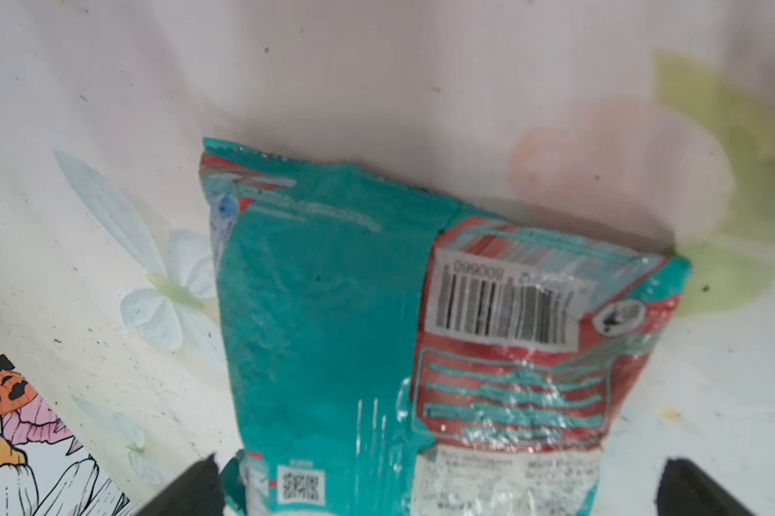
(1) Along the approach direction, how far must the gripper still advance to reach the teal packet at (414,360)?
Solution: 1.8 centimeters
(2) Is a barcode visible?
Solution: Yes, it is
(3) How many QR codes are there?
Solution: One
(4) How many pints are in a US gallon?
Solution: There are eight pints in a US gallon.
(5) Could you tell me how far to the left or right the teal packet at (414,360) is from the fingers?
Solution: 0.5 centimeters to the left
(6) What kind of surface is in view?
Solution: A white surface with faded floral patterns
